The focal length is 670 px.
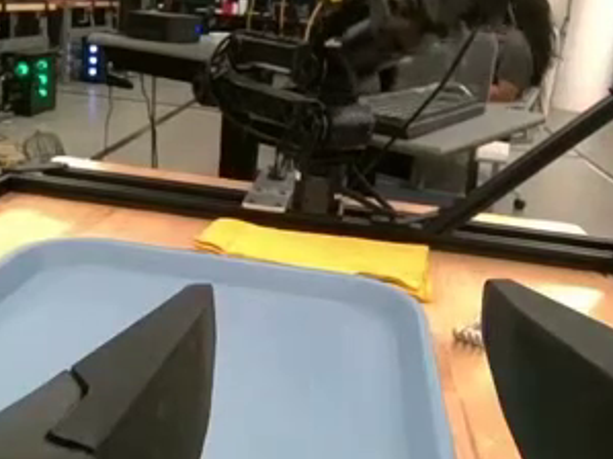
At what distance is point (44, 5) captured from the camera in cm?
379.5

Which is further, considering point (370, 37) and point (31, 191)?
point (31, 191)

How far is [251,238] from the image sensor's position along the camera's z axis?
2.273 ft

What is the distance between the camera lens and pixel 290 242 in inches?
27.29

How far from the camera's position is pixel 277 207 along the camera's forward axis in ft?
2.466

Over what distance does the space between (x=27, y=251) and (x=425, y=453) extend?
14.99 inches

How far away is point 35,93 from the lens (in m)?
3.889

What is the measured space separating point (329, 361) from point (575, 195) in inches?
128.42

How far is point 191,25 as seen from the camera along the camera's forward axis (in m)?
1.169

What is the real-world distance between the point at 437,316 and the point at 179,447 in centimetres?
52.0

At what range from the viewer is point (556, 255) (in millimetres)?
734

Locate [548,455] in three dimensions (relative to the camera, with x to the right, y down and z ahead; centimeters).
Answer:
(3.1, 2.9, 8.9)

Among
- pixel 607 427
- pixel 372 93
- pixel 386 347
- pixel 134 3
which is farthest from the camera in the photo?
pixel 134 3

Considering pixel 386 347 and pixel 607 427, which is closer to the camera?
pixel 607 427

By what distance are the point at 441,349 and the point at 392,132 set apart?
49.1 centimetres

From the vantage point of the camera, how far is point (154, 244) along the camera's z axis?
2.013 ft

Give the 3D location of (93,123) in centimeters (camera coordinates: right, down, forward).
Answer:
(-123.7, -61.2, 376.1)

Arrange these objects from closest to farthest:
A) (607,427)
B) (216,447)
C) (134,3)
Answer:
(607,427), (216,447), (134,3)

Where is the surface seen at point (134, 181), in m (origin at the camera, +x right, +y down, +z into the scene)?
(-0.210, -0.059, 0.796)

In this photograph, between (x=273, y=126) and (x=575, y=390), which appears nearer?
(x=575, y=390)

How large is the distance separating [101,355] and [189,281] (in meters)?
0.526

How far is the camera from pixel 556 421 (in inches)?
3.39

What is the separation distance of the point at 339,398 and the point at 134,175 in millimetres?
470
